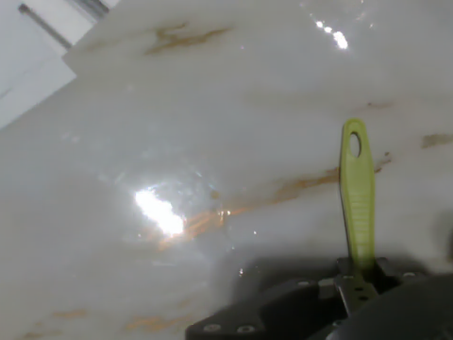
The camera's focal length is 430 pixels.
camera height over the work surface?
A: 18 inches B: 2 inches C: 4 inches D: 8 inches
D
